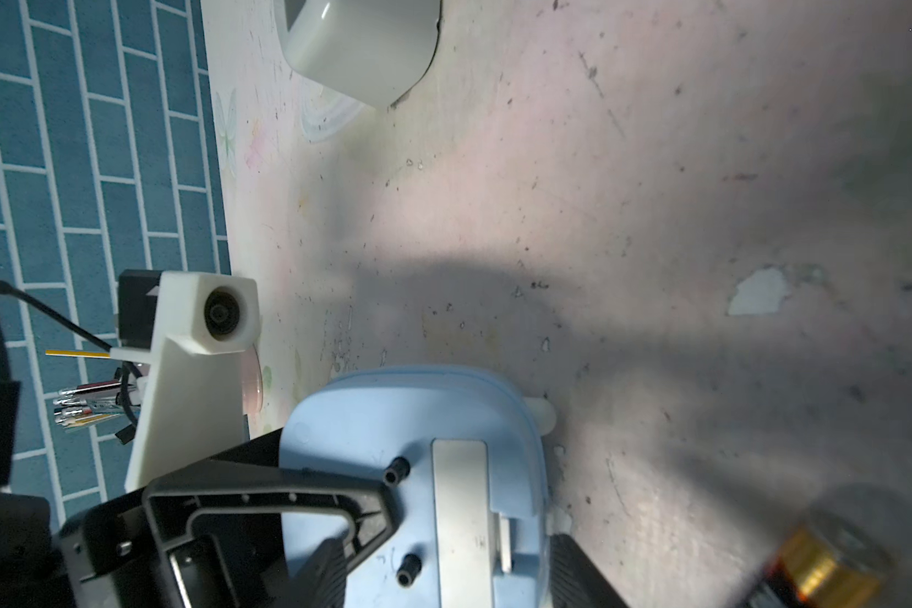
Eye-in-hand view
fingertip-to-battery lateral offset (millimetres; count right as positive): 77
measured depth of the battery (millimetres): 73
